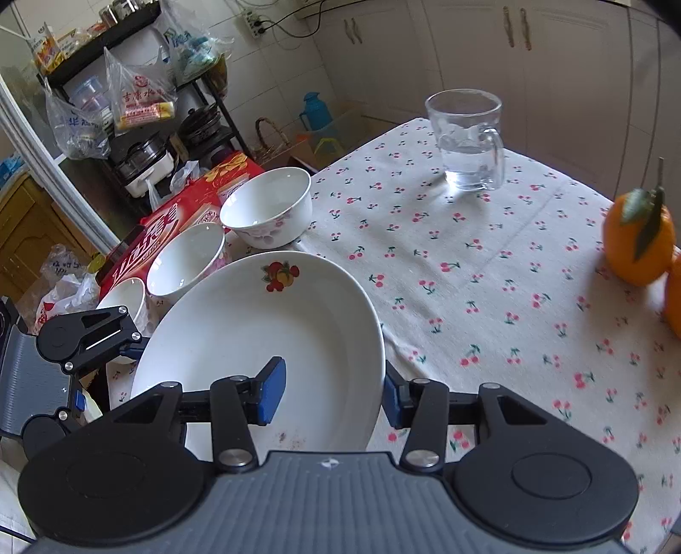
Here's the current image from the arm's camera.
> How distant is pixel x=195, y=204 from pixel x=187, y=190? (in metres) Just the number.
0.093
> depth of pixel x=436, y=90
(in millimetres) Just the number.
1062
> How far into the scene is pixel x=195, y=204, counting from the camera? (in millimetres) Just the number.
582
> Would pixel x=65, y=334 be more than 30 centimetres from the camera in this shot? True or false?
False
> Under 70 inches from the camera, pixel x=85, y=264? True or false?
True
